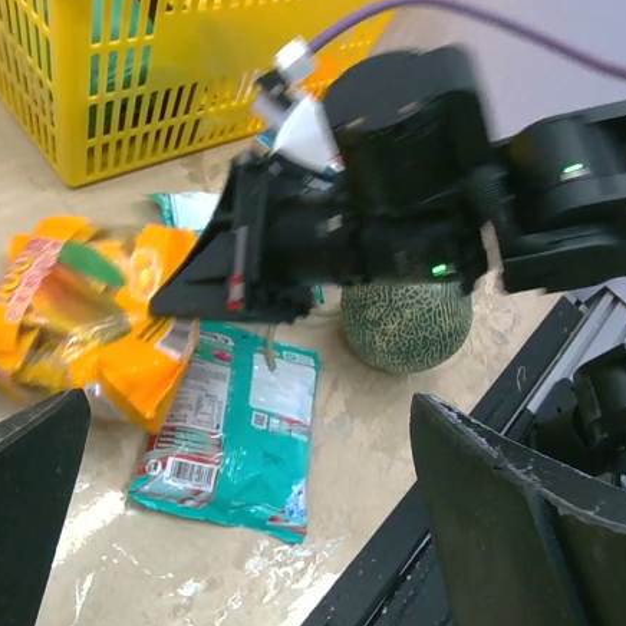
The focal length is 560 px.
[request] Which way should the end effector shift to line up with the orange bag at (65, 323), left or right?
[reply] Easy: left.
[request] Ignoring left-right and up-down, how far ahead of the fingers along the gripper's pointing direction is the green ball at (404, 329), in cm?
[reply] Roughly 21.3 cm ahead of the tips.
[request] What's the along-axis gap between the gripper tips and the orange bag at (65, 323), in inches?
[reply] Approx. 6.4 in.
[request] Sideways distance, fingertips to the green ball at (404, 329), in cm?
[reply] Estimate: 11.3 cm to the right.
